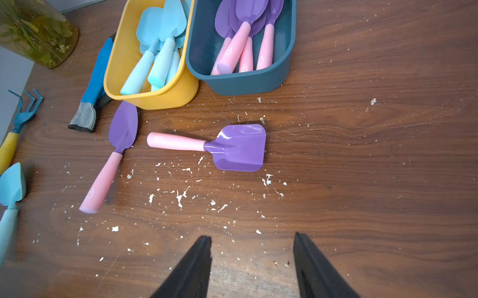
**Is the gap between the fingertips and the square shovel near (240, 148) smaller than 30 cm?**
yep

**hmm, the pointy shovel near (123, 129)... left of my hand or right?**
left

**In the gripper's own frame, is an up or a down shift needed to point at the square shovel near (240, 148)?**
down

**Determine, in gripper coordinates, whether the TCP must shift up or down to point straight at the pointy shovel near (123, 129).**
down

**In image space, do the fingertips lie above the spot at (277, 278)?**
yep

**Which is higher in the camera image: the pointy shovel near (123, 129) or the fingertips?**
the pointy shovel near (123, 129)

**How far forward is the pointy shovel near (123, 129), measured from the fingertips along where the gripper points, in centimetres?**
26.6

